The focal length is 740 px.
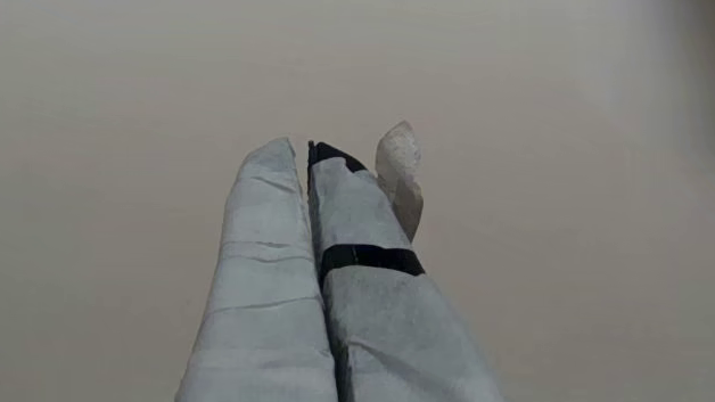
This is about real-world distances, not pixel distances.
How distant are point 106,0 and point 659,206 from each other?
0.820 feet

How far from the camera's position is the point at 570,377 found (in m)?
0.243

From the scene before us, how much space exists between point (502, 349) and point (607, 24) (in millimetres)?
171

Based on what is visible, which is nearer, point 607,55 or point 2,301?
point 2,301

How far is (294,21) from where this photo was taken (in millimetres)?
331

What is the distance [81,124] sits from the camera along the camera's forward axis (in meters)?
0.286

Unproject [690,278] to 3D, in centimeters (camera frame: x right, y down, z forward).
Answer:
(11.2, 2.6, 26.9)

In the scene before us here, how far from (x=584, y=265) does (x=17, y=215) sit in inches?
8.05

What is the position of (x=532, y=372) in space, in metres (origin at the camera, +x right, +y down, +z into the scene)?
(0.054, 0.054, 0.242)

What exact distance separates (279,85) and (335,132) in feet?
0.114

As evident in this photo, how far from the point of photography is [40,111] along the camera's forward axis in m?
0.289

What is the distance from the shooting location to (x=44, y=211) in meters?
0.260

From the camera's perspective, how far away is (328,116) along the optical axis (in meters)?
0.298

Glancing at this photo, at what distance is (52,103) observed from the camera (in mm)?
292

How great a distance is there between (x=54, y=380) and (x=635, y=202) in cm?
21.5

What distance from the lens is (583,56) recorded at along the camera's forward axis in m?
0.330

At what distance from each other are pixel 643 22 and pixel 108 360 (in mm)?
269

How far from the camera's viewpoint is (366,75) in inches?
12.31

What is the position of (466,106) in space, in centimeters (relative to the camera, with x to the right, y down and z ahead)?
(4.3, -3.8, 30.8)
